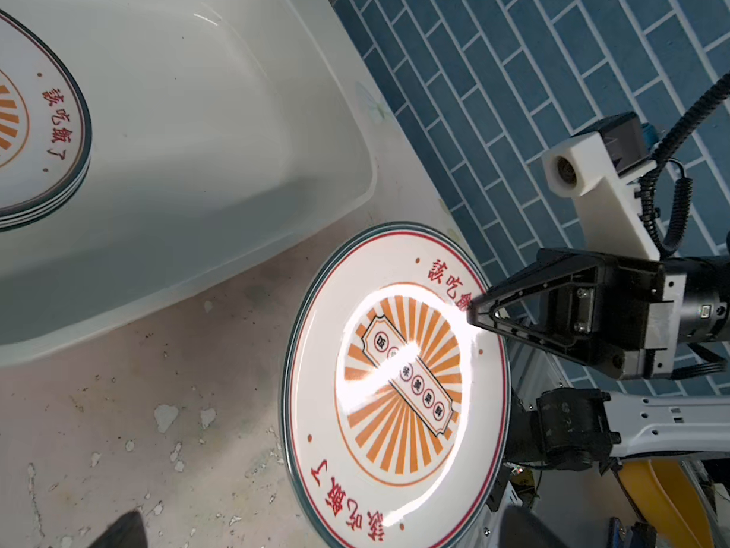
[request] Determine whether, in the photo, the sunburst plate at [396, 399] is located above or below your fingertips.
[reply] Above
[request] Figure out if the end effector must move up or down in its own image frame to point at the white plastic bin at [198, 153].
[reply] Up
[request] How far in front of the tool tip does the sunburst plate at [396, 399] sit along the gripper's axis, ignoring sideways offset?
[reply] 11.7 centimetres
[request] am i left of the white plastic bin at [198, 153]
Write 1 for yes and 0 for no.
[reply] 0
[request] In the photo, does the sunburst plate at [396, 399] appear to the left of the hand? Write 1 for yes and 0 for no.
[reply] 0
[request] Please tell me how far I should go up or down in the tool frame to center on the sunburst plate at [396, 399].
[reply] Down 6.4 centimetres
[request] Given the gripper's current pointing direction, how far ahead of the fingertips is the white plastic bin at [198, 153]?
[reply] 37.8 centimetres
